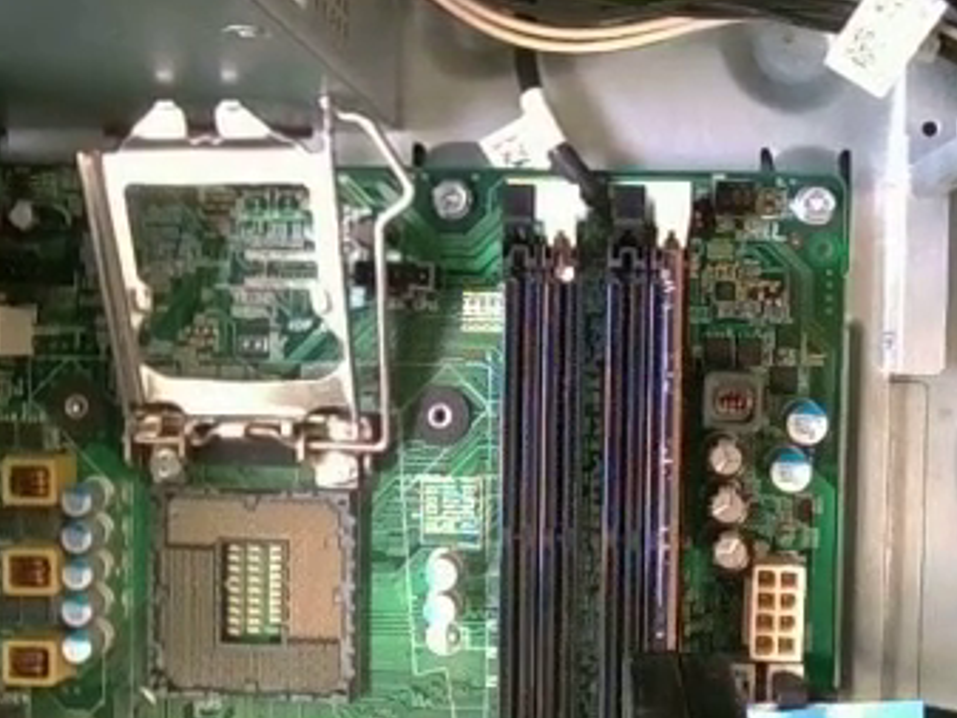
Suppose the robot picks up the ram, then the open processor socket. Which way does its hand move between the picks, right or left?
left
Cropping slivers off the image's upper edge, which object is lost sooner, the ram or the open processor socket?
the ram
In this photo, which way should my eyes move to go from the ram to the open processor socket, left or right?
left
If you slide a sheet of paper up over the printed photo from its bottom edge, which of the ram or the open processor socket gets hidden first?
the open processor socket
